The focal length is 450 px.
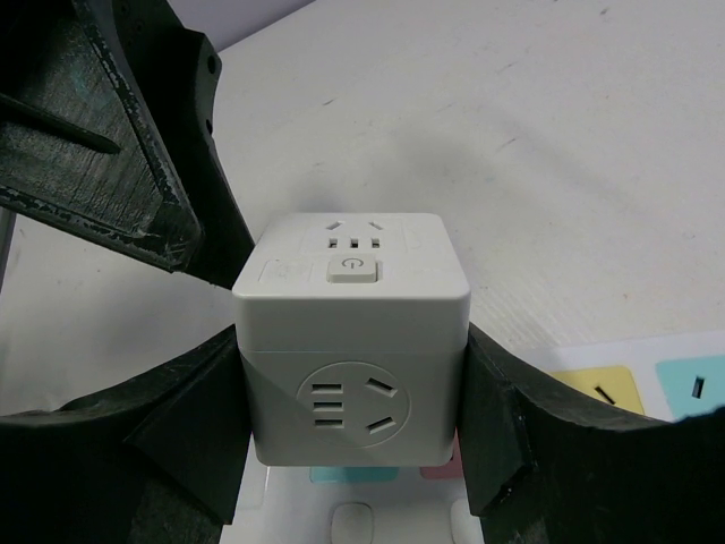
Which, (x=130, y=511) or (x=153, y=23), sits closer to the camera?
(x=130, y=511)

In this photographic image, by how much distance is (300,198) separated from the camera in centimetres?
31.0

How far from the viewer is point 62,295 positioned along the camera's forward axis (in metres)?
0.327

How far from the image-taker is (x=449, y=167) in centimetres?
28.5

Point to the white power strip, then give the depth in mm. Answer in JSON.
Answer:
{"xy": [633, 384], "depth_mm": 150}

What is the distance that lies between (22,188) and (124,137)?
0.028 meters

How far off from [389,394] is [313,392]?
0.063 ft

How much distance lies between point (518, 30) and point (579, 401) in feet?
1.186

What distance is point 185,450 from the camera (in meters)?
0.086

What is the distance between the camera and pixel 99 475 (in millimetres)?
60

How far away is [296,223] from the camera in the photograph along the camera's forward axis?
0.141 meters

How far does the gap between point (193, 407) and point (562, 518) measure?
0.229 feet

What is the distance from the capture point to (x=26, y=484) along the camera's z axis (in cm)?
5.2

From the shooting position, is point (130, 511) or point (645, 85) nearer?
point (130, 511)

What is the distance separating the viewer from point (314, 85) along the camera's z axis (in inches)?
15.77

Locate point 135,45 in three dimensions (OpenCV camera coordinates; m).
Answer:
(-0.091, -0.086, 0.170)

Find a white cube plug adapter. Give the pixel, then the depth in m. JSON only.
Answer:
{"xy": [350, 340], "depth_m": 0.107}

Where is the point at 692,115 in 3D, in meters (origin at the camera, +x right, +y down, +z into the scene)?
(0.182, -0.088, 0.249)

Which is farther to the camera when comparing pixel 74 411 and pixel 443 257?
pixel 443 257
